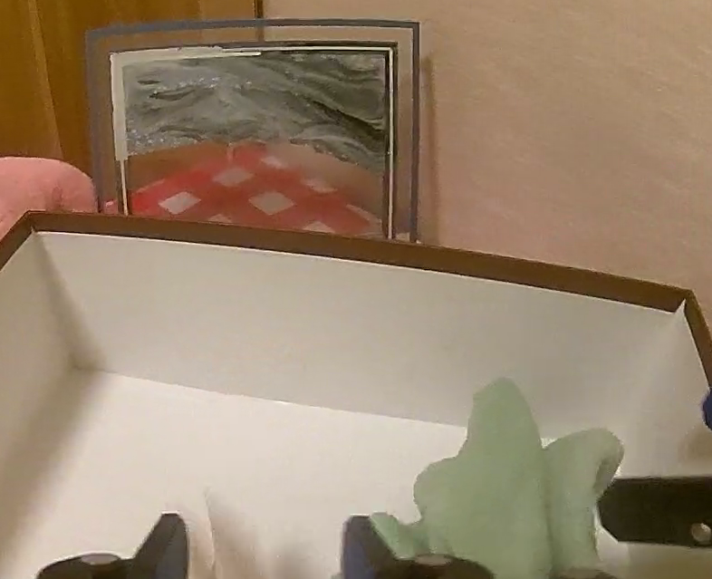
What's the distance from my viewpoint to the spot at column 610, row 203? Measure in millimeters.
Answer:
Somewhere near 398 mm.
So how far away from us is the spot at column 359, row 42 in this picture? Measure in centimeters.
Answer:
It's 42.7 cm away.
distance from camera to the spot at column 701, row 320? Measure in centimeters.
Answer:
28.7 cm, roughly.
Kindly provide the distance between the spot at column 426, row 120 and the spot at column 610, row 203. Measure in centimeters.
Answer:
Approximately 15.7 cm.
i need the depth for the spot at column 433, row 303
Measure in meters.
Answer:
That's 0.323 m.
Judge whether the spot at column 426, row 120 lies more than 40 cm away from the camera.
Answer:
Yes.
